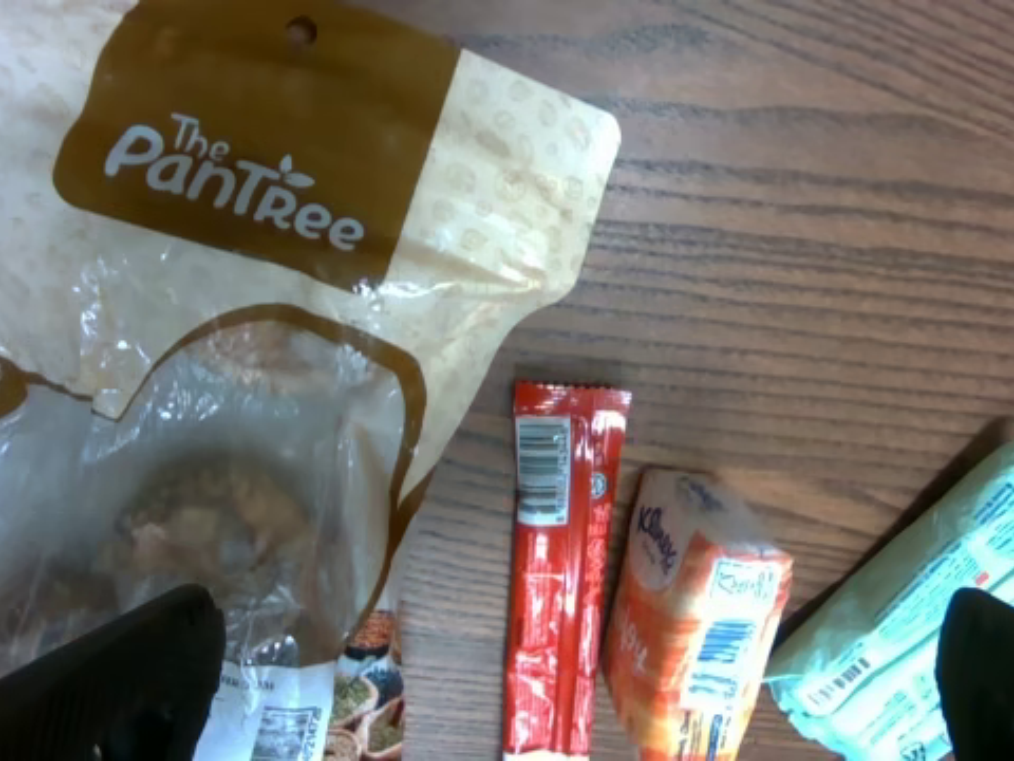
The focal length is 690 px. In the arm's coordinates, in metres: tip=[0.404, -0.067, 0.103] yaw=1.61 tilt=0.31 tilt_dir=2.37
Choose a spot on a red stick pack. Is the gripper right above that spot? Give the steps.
Red stick pack: at (567, 419)
Where the gripper would land: (481, 408)
Error right in the image: about 0.024 m
Error up in the image: about -0.002 m
Image right, in the arm's axes = (cos(yaw), sin(yaw)) = (cos(1.61), sin(1.61)) = (-0.039, 0.999)
Image up, in the arm's axes = (-sin(yaw), cos(yaw)) = (-0.999, -0.039)
Move = error right * image right + error up * image up = 0.024 * (-0.039, 0.999) + (-0.002) * (-0.999, -0.039) = (0.001, 0.024) m
New position = tip + move = (0.404, -0.067) + (0.001, 0.024) = (0.405, -0.043) m
Length of the move = sqrt(0.001^2 + 0.024^2) = 0.024 m
Lined up (within 0.02 m)? 0.024 >= 0.02, so no
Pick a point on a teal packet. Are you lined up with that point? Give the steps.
Teal packet: at (1008, 540)
Where the gripper would land: (481, 408)
Error right in the image: about 0.169 m
Error up in the image: about -0.047 m
Image right, in the arm's axes = (cos(yaw), sin(yaw)) = (cos(1.61), sin(1.61)) = (-0.039, 0.999)
Image up, in the arm's axes = (-sin(yaw), cos(yaw)) = (-0.999, -0.039)
Move = error right * image right + error up * image up = 0.169 * (-0.039, 0.999) + (-0.047) * (-0.999, -0.039) = (0.040, 0.171) m
New position = tip + move = (0.404, -0.067) + (0.040, 0.171) = (0.444, 0.104) m
Length of the move = sqrt(0.040^2 + 0.171^2) = 0.176 m
Lined up (within 0.02 m)? 0.176 >= 0.02, so no
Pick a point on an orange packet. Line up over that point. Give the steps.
Orange packet: at (704, 588)
Where the gripper would land: (481, 408)
Error right in the image: about 0.050 m
Error up in the image: about -0.035 m
Image right, in the arm's axes = (cos(yaw), sin(yaw)) = (cos(1.61), sin(1.61)) = (-0.039, 0.999)
Image up, in the arm's axes = (-sin(yaw), cos(yaw)) = (-0.999, -0.039)
Move = error right * image right + error up * image up = 0.050 * (-0.039, 0.999) + (-0.035) * (-0.999, -0.039) = (0.033, 0.051) m
New position = tip + move = (0.404, -0.067) + (0.033, 0.051) = (0.437, -0.016) m
Length of the move = sqrt(0.033^2 + 0.051^2) = 0.061 m
Lined up before moving (within 0.02 m)? 0.061 >= 0.02, so no
